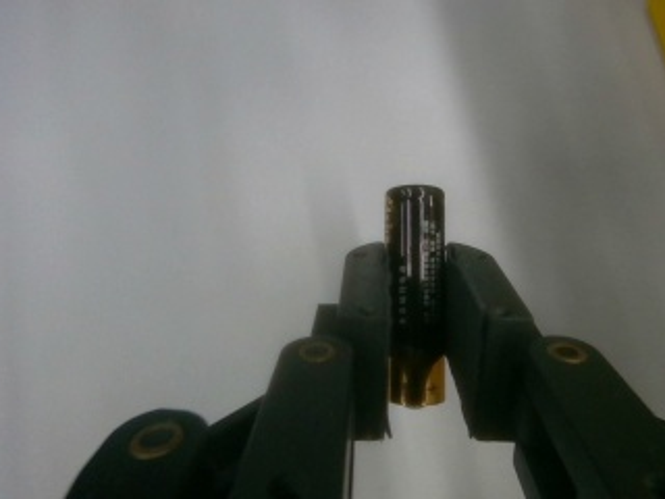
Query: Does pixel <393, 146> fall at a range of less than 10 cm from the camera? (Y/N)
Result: N
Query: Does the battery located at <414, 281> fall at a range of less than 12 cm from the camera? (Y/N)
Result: Y
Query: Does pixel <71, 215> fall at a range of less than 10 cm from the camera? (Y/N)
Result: N
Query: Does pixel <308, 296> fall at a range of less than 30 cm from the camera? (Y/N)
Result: Y
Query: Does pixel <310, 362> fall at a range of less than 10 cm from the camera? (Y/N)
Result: Y
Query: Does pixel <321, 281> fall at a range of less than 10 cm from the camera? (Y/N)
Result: N
